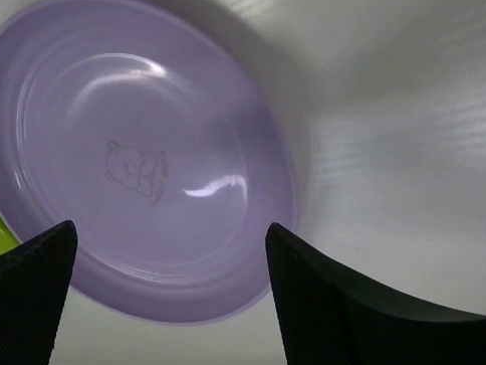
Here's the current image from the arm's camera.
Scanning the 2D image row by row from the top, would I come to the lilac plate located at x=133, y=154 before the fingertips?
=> Yes
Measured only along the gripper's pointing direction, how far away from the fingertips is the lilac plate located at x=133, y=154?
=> 78 mm
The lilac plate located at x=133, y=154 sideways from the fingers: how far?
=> Left by 25 mm
